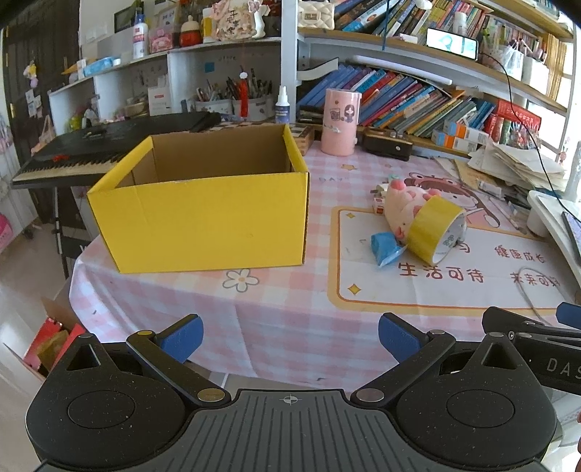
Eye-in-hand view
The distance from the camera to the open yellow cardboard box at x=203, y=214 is 256 millimetres.
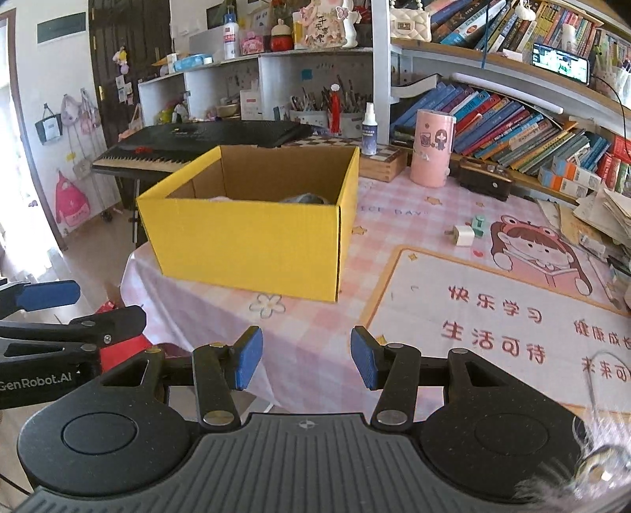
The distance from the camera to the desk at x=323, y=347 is 274 millimetres.
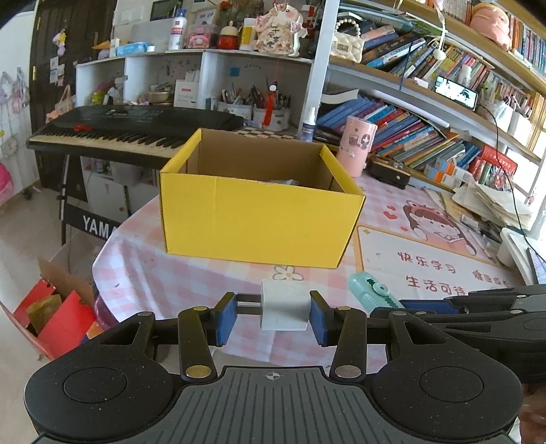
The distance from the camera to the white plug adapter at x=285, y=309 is 132 millimetres.
